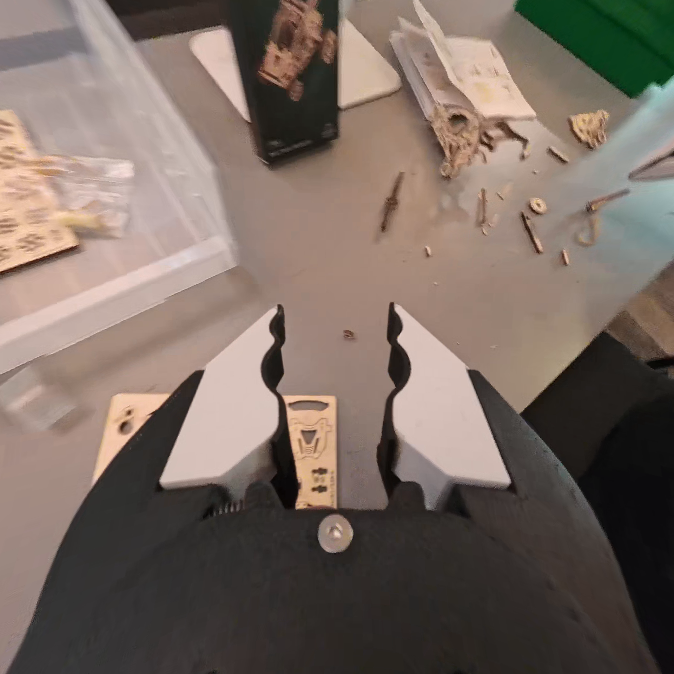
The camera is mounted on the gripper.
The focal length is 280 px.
How far from the camera would you say the flat pale laser-cut plywood sheet at 314,437 is? No need to be exact. Tell me briefly.
Answer: About 223 millimeters from the camera.
Does the surface at 618,61 appear closer to the camera than the upright dark cardboard kit box at 291,73 in this picture?
Answer: no
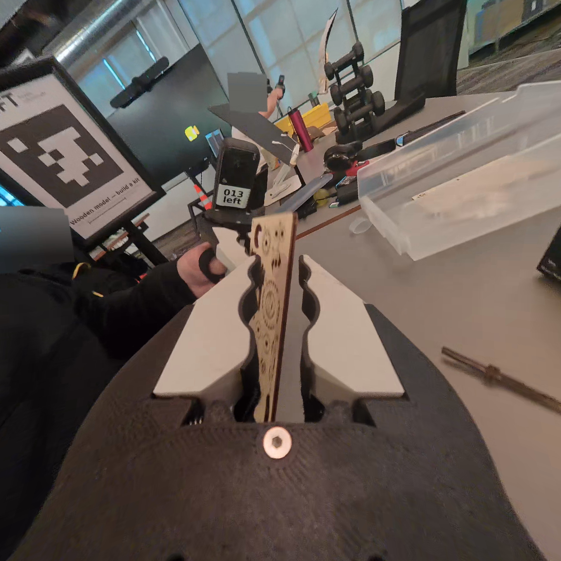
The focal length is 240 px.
How far from the camera would you say the surface at 6,446 is? No need to be exact. Tell me briefly.
Answer: About 175 millimeters from the camera.
Does the thin wooden sheet at 274,303 appear closer to the camera than the surface at 472,450 in this picture?
Answer: no
